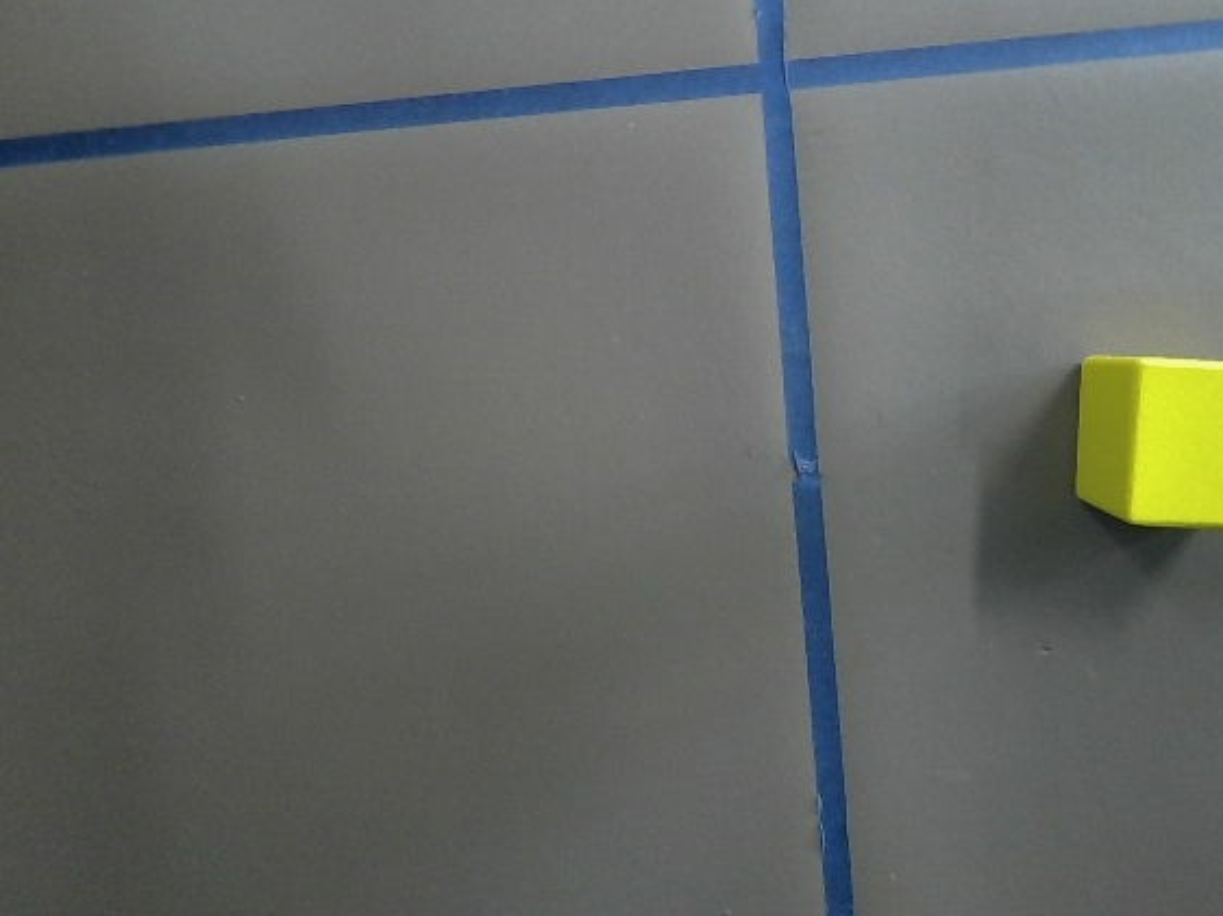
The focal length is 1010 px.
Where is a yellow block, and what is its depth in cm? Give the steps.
Position in the image: (1197, 442)
Edge pixels: (1187, 527), (1194, 359)
Apparent size = sqrt((1194 - 1187)**2 + (527 - 359)**2) = 168 px
Actual size ~ 4.9 cm
Distance from the camera = focal length * actual size / apparent size = 1010 * 4.9 / 168 = 29.5 cm
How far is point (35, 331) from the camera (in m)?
0.360
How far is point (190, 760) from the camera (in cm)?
36.4
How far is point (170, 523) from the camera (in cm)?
36.1
